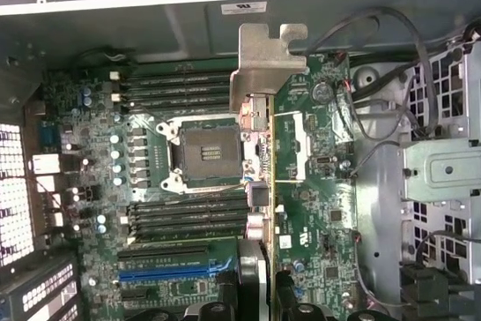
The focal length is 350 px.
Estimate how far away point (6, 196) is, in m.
0.277
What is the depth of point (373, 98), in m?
0.367
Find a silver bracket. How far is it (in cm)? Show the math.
Location: (444, 169)
Edges: (453, 139), (456, 197)
Span in pixels = √((456 - 453)² + (197 - 139)²) = 58 px
True span ≈ 4.7 cm
Distance = focal length · true span / span in pixels = 350 · 4.7 / 58 = 28.4 cm
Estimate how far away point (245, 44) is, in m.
0.130
